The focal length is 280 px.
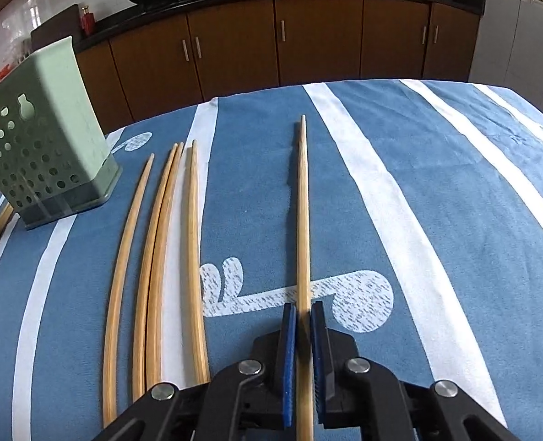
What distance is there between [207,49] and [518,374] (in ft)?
4.528

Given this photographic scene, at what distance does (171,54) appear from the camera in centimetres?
106.9

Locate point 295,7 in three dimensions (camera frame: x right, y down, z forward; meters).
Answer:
(0.072, -0.950, 0.988)

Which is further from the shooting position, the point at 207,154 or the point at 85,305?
the point at 207,154

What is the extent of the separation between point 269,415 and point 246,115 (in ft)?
0.886

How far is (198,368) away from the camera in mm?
113

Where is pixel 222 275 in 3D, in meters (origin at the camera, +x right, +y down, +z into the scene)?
(-0.027, 0.029, 0.150)

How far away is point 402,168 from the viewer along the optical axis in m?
0.191

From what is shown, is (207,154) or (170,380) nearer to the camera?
(170,380)

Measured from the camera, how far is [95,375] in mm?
115

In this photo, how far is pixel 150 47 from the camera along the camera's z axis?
101.7 centimetres

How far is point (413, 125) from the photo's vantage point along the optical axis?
23.3cm

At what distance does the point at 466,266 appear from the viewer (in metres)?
0.129

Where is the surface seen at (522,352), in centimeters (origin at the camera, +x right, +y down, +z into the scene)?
(12.4, 6.5, 8.8)

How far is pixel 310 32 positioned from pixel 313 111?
1.124 m

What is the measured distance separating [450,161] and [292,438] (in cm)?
21.9

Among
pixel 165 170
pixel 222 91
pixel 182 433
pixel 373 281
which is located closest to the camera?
pixel 182 433

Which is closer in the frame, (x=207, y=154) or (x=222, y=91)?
(x=207, y=154)

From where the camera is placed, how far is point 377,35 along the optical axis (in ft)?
3.612

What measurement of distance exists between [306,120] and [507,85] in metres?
1.526

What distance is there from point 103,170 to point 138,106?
124.2 centimetres

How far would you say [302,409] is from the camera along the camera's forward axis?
0.096 metres

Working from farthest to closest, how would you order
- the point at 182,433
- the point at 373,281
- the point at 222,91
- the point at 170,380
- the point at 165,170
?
1. the point at 222,91
2. the point at 165,170
3. the point at 373,281
4. the point at 170,380
5. the point at 182,433
